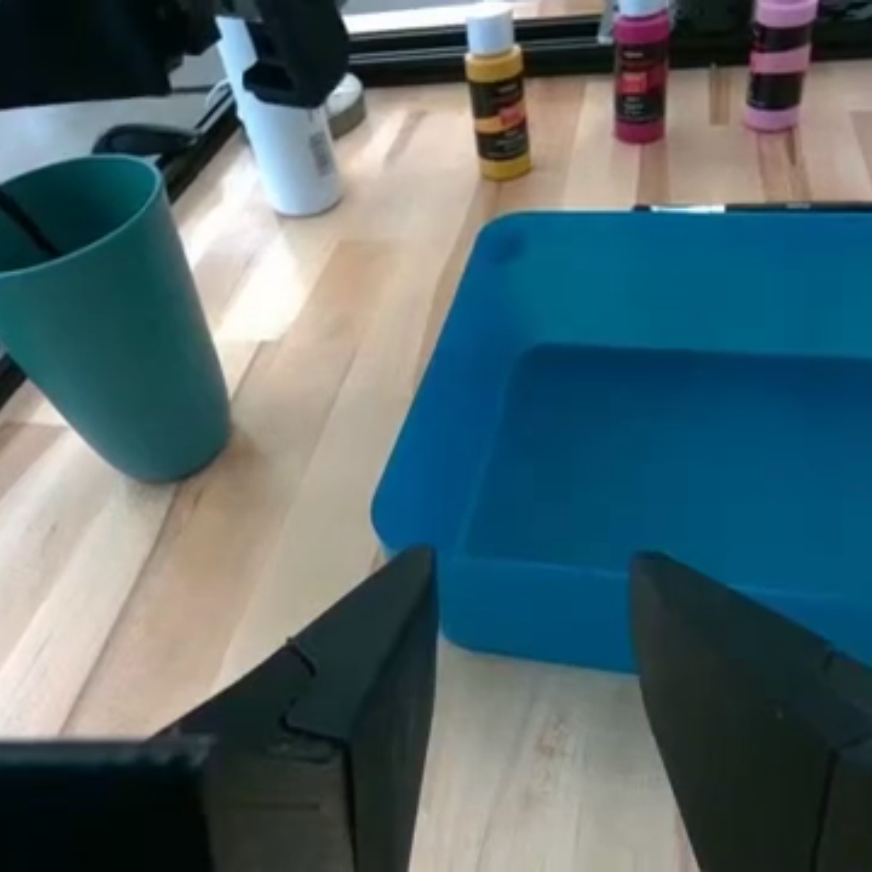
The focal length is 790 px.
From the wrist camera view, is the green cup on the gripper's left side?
Yes.
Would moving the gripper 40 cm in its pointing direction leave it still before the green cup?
No.
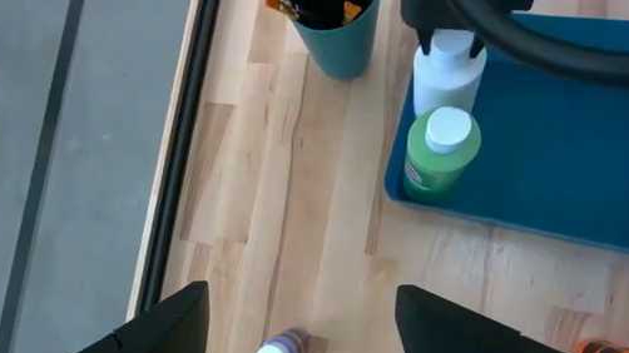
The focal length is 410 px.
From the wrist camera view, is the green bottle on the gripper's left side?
No.
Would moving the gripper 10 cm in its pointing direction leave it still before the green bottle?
Yes.
